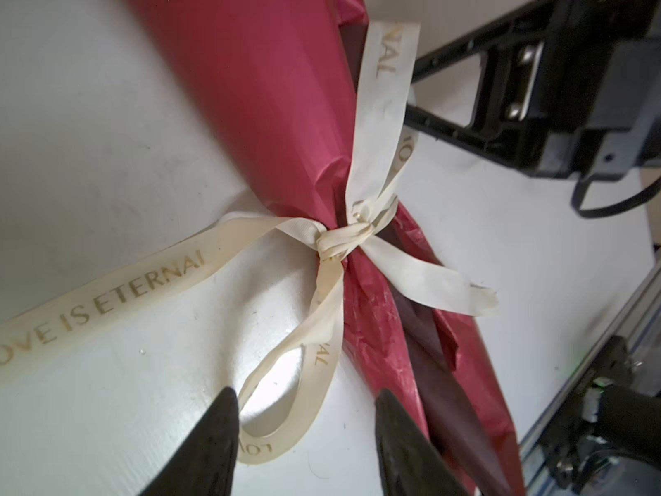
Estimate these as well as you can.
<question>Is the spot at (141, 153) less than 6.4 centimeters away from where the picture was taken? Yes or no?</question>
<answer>no</answer>
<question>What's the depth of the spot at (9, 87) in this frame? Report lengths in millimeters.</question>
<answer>117 millimeters</answer>
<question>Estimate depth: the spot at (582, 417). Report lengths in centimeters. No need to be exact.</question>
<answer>35 centimeters</answer>
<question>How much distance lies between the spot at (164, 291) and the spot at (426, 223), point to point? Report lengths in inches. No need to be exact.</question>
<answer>8 inches</answer>
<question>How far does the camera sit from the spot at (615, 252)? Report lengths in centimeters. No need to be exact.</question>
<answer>41 centimeters</answer>
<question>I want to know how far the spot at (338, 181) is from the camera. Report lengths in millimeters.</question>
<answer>149 millimeters</answer>
